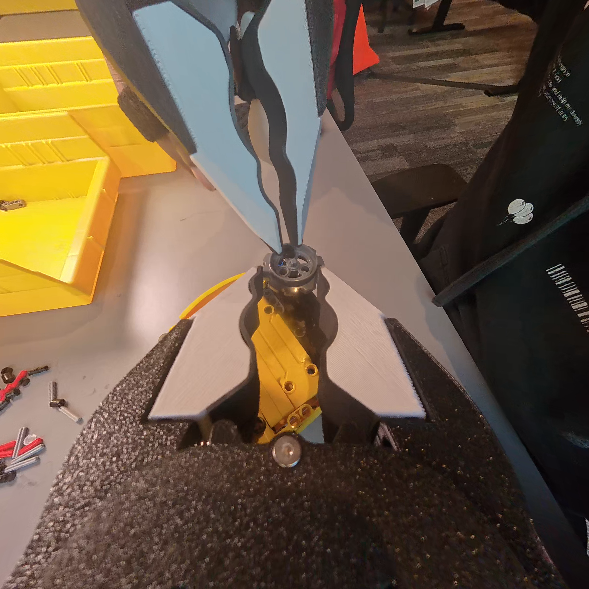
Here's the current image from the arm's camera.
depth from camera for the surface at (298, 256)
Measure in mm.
158 millimeters

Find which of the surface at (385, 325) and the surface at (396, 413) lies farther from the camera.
the surface at (385, 325)

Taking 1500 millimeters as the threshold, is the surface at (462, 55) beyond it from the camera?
yes

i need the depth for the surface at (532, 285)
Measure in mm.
187 millimeters

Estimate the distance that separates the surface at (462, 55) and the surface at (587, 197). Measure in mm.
3142 millimeters

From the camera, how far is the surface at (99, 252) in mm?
284 millimeters

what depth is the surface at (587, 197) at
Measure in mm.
140 millimeters

